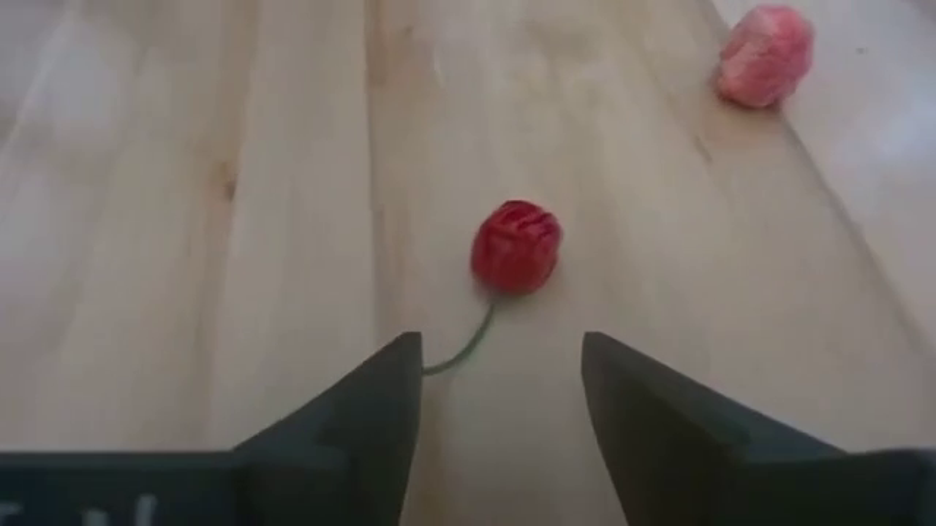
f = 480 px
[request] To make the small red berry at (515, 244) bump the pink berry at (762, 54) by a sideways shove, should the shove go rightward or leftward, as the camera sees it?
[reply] Rightward.
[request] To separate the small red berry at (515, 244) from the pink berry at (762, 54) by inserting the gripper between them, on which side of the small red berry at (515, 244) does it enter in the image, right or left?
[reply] Right.
